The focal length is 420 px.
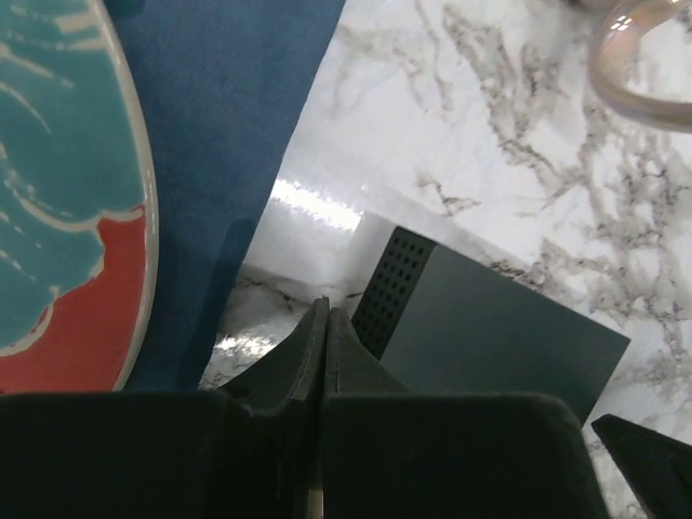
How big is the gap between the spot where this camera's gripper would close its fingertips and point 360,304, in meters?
0.020

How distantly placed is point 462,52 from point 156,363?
14.9 cm

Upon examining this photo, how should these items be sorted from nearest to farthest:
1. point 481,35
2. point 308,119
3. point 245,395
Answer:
point 245,395 < point 308,119 < point 481,35

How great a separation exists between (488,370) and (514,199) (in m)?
0.076

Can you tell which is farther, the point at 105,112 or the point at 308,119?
the point at 308,119

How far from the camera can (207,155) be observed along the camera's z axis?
0.113 metres

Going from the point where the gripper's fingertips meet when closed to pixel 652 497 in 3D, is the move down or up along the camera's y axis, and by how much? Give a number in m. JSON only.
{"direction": "down", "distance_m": 0.102}

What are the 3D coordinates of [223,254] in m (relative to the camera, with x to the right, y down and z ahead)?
(-0.037, -0.003, 0.126)

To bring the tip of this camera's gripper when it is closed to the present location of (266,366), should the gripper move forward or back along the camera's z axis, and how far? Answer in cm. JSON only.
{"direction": "back", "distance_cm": 5.9}

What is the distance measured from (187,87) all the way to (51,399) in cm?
9.4

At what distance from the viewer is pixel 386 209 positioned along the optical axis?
6.28 inches

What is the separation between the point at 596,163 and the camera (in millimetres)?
209

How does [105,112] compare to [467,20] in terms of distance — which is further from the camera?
[467,20]

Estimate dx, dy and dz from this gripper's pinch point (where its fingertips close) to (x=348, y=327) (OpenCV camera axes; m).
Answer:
(0.006, -0.002, -0.032)

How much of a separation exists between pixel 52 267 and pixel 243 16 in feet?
0.256

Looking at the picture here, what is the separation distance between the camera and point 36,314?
9.9cm

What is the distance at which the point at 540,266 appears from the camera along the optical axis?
0.697 feet

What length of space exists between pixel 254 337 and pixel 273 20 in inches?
3.95

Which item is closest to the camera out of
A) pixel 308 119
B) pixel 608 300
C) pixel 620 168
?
pixel 308 119

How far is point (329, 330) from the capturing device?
0.116 m

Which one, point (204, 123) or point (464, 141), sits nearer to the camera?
point (204, 123)

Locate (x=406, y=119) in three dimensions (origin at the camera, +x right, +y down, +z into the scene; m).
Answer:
(0.021, -0.052, 0.152)

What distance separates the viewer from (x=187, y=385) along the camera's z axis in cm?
13.5

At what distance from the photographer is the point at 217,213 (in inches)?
4.71

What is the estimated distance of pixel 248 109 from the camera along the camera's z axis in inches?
4.54

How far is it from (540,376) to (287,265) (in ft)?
0.433

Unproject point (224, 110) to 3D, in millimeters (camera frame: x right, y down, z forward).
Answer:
(-33, -41, 113)
